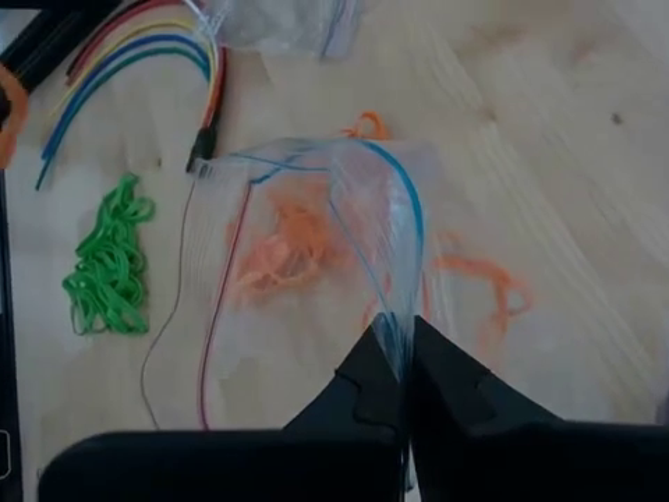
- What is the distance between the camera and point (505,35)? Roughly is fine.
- The camera is 282 mm from point (505,35).
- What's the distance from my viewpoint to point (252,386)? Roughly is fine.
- Depth: 317 mm.
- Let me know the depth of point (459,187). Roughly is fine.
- 275 mm from the camera.
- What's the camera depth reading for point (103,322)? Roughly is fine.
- It's about 403 mm away.
